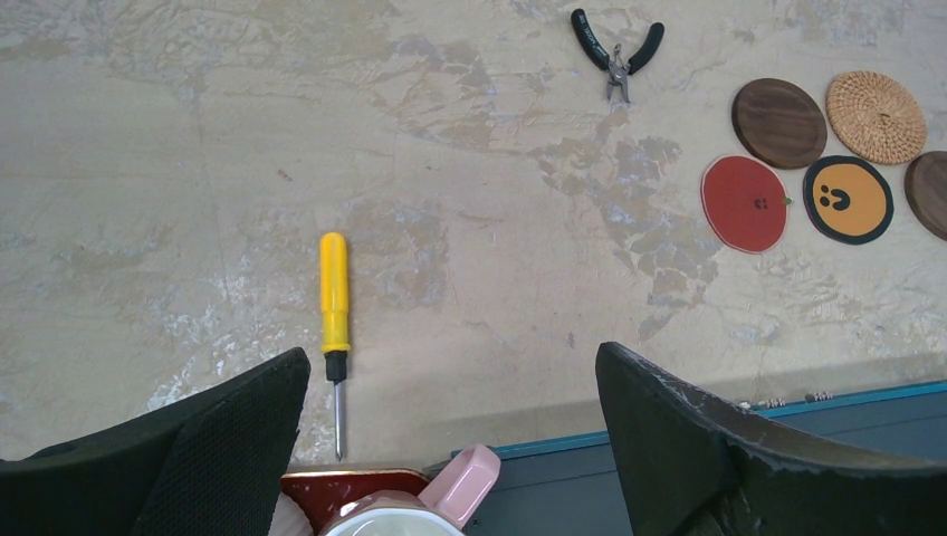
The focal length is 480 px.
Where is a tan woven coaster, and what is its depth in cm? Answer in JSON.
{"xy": [876, 117], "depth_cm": 43.9}
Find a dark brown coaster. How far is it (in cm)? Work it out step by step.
Location: (781, 128)
Opposite edges: (733, 100), (824, 146)
Span in the image = √((824 − 733)² + (146 − 100)²) = 102 px
Actual span ≈ 9.1 cm
Depth = focal length × actual span / span in the image = 480 × 9.1 / 102 = 42.8 cm
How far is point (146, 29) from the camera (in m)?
0.36
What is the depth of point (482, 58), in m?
0.40
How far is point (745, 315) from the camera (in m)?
0.37
